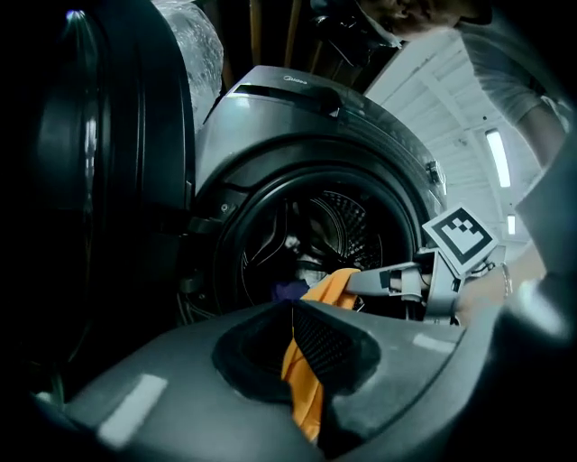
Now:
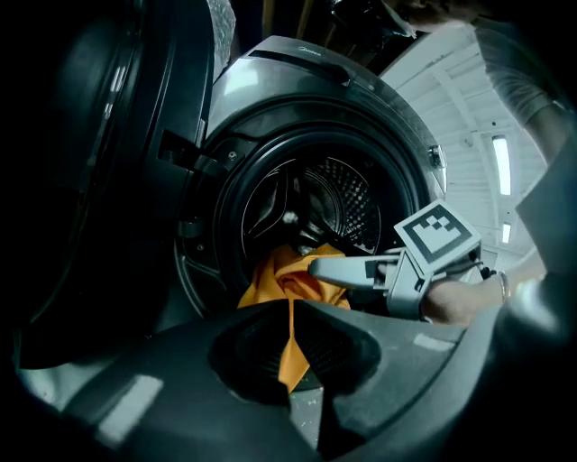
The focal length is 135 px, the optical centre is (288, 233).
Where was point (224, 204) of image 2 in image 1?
[221, 255]
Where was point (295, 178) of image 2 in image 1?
[294, 202]
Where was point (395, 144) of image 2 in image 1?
[392, 172]
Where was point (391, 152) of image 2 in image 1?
[388, 182]
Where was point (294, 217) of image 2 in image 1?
[296, 242]
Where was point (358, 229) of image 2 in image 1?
[361, 250]
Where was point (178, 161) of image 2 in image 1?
[170, 229]
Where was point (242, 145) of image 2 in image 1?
[234, 197]
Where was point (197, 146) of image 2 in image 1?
[187, 209]
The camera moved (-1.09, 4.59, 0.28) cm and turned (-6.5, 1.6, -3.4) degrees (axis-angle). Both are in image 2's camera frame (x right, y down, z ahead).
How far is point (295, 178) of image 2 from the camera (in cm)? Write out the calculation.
Match in image 1: (294, 202)
Lens distortion: small
Without the rotation = (294, 202) rotated by (6.5, -1.6, 3.4) degrees = (293, 186)
Disparity in y = 186 - 178 = 8 px, too small to triangulate
Depth by eye ≈ 60.7 cm
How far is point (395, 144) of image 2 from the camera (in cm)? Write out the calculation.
Match in image 1: (392, 172)
Lens distortion: too large to triangulate
Depth by eye ≈ 18.9 cm
